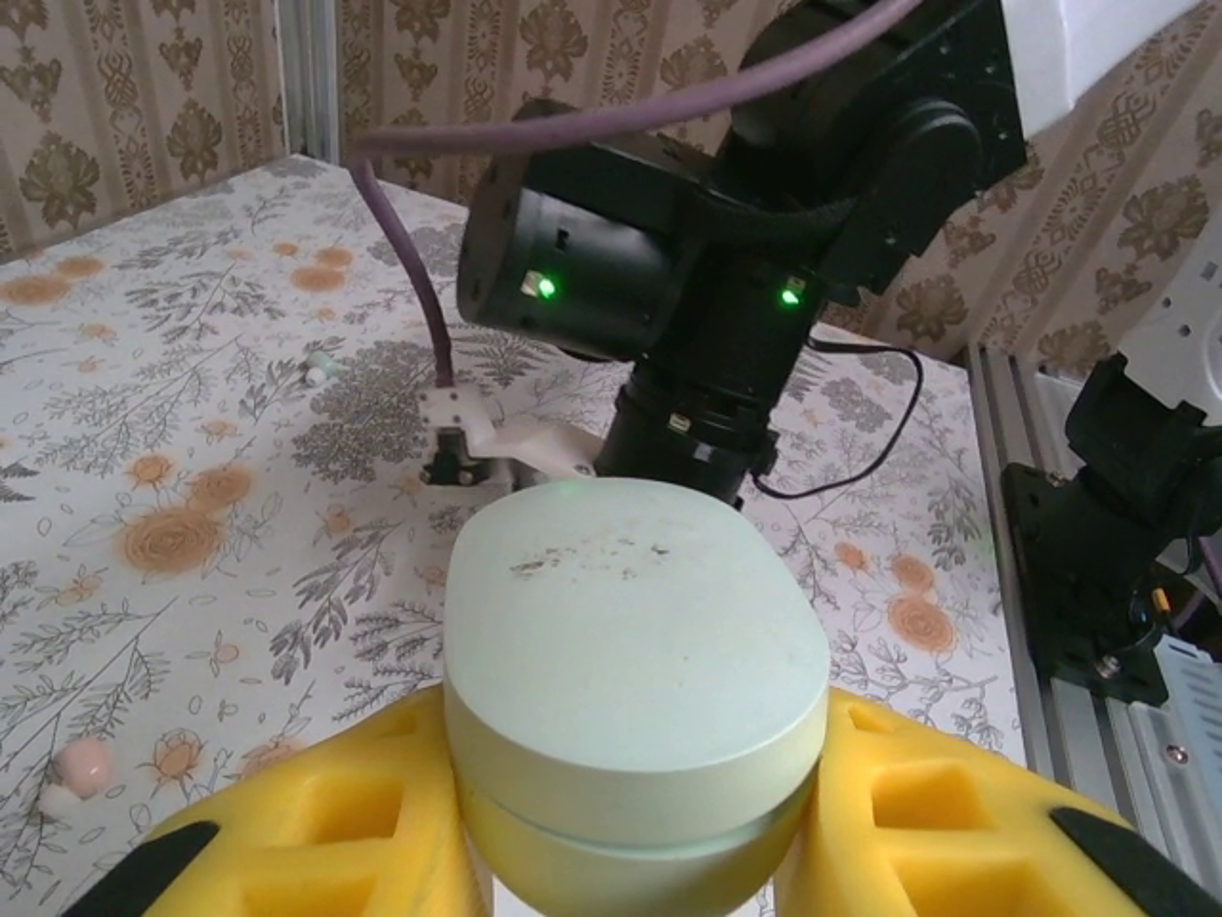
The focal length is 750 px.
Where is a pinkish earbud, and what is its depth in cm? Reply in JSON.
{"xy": [84, 768], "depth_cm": 26.5}
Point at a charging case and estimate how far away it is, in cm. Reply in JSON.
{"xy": [631, 650], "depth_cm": 6.9}
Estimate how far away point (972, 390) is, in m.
0.659
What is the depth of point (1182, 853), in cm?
34.2
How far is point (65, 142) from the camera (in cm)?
56.9
